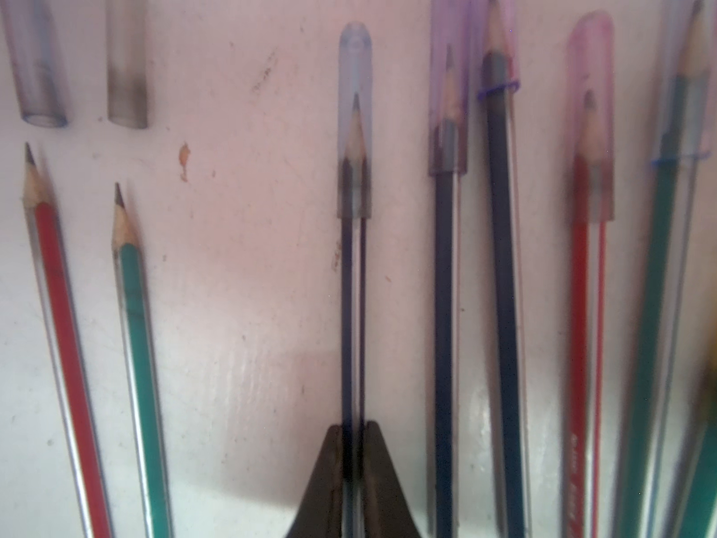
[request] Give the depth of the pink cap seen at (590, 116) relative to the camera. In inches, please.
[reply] 3.1
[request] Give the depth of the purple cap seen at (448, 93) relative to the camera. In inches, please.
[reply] 3.3
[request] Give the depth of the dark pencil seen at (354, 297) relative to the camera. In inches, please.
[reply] 3.6
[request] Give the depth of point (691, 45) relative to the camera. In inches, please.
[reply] 2.9
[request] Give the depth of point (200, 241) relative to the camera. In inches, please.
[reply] 3.8
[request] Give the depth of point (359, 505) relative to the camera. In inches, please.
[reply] 2.5
